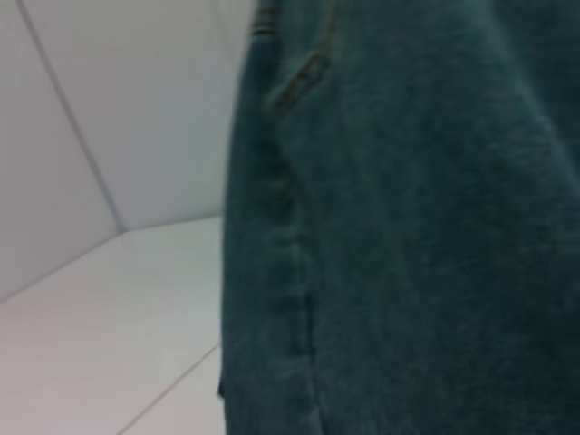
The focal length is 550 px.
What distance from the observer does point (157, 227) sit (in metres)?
1.015

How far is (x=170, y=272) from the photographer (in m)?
0.728

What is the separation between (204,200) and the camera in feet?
3.034

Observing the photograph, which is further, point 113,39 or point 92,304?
point 113,39

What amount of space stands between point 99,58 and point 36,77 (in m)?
0.132

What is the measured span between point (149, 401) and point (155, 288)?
0.270 m

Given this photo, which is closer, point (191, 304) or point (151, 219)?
point (191, 304)

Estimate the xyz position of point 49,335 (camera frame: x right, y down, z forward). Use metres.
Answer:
(-0.280, 0.138, 0.666)

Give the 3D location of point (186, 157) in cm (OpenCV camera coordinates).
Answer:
(-16.0, -10.4, 90.7)

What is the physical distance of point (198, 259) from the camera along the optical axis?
736 mm

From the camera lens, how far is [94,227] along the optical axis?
1021mm

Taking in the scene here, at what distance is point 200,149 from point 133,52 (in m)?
0.182

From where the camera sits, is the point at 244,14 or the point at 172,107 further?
the point at 172,107

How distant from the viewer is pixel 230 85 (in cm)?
80.4

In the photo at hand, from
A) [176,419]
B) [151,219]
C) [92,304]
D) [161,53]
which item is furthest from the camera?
[151,219]

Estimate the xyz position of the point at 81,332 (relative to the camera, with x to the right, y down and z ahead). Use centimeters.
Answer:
(-23.2, 12.8, 63.7)

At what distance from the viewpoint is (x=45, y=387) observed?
527mm

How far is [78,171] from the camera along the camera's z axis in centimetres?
100.5

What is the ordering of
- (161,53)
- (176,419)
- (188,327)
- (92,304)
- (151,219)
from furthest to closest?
(151,219) > (161,53) > (92,304) > (188,327) > (176,419)

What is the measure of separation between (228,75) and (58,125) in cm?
36.9

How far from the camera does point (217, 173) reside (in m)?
0.884

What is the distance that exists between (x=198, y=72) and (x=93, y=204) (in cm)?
35.6

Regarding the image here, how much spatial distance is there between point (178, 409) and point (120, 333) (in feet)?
0.692
